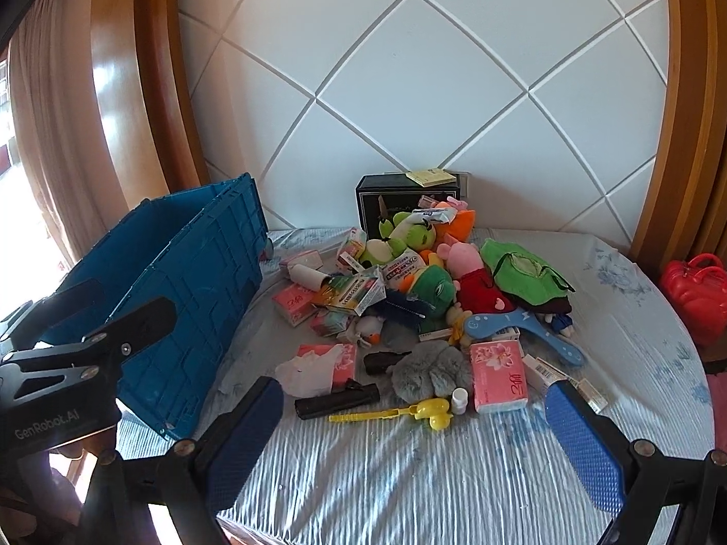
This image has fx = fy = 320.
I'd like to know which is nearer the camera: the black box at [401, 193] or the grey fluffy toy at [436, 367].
Should be the grey fluffy toy.
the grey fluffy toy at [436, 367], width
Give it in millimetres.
94 millimetres or so.
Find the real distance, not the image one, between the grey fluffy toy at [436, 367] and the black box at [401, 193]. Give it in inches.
roughly 19.3 inches
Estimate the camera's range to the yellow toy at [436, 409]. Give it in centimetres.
About 48.5 centimetres from the camera.
